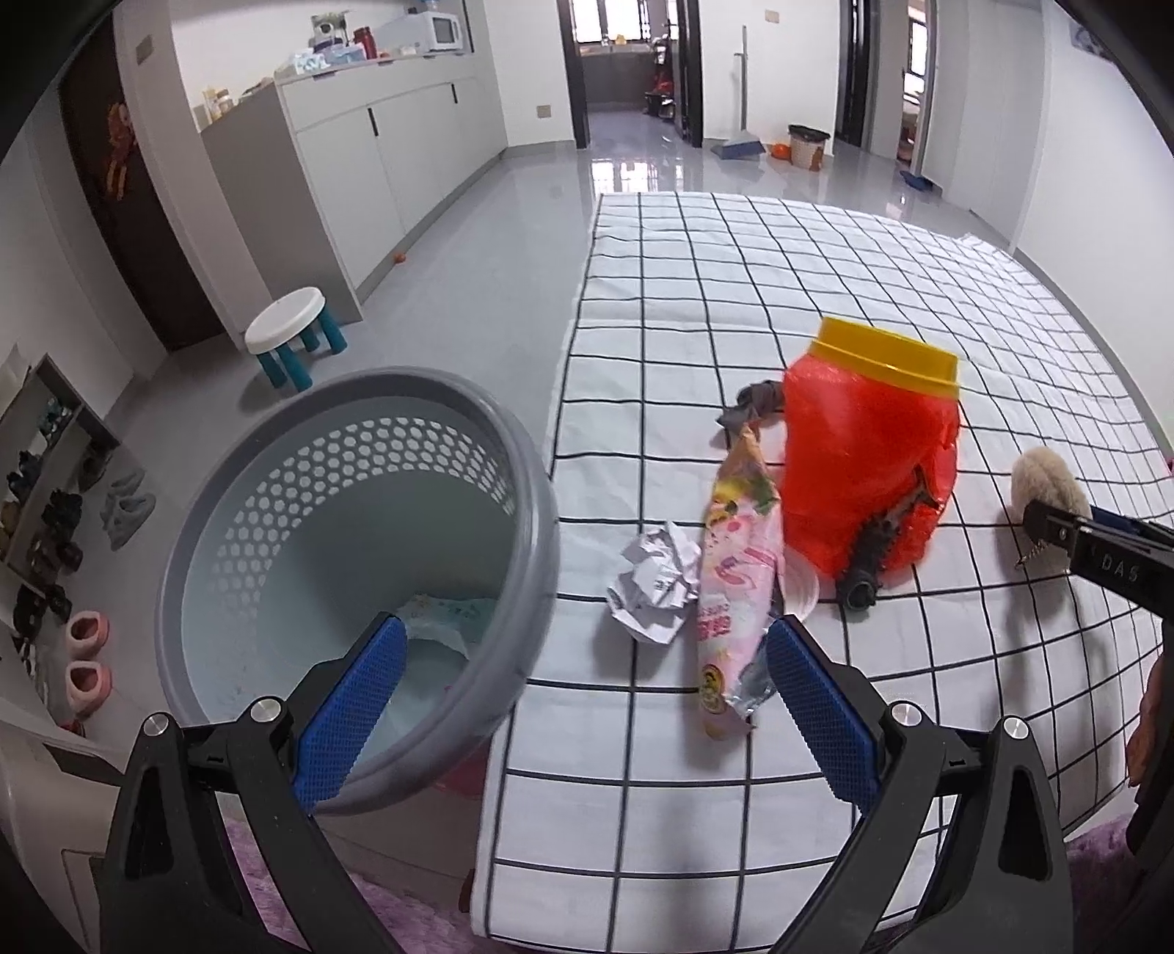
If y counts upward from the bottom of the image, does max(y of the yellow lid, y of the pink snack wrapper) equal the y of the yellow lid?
Yes
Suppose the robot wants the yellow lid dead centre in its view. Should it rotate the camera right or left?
Right
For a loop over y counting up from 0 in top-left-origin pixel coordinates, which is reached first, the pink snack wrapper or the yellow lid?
The yellow lid
